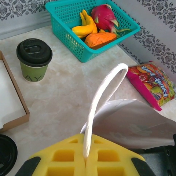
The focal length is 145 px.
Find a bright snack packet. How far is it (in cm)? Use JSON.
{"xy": [153, 84], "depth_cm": 55.0}
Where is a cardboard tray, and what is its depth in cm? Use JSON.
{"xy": [20, 96], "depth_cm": 37.2}
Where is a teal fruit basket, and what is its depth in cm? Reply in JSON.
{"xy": [74, 42], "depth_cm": 50.4}
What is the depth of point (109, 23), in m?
0.632
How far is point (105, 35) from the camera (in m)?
0.548
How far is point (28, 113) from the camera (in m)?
0.347
